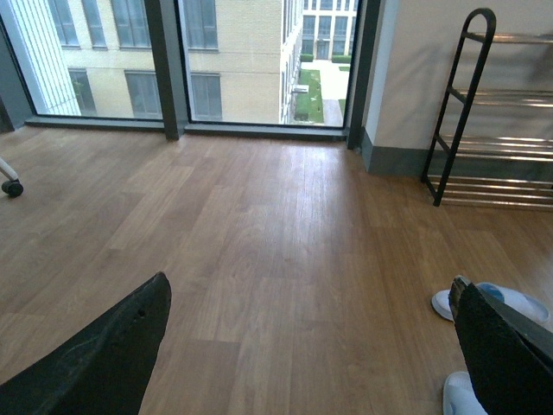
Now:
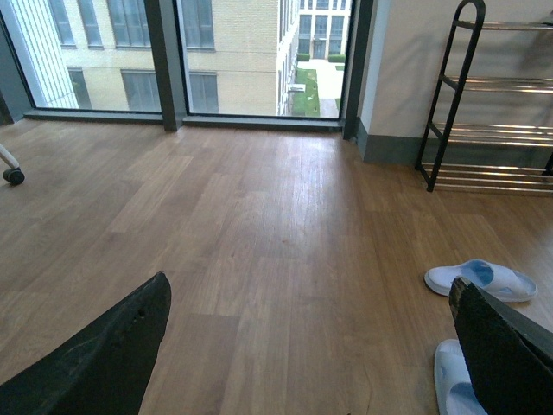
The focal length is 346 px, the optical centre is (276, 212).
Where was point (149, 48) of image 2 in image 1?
[151, 50]
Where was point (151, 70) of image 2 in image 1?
[154, 72]
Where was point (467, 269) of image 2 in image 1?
hidden
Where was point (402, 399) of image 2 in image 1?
out of view
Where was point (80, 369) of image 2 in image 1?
on the gripper
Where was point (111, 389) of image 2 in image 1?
on the gripper
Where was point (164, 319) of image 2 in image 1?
on the gripper
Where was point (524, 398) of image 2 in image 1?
on the gripper
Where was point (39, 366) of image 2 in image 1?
on the gripper
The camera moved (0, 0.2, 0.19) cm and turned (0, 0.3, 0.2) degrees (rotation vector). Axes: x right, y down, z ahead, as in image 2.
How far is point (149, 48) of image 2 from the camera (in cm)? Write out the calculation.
In image 1: (151, 50)
Lens distortion: small
Corrected for the turn = (151, 50) rotated by (0, -0.3, -0.2) degrees = (148, 50)
Disparity in y = 50 - 48 = 2 px, too small to triangulate
Depth by eye ≈ 167.8 cm
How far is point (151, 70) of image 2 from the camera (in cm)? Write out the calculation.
In image 1: (154, 72)
Lens distortion: small
Corrected for the turn = (154, 72) rotated by (0, -0.3, -0.2) degrees = (151, 72)
Disparity in y = 72 - 70 = 2 px, too small to triangulate
Depth by eye ≈ 173.2 cm
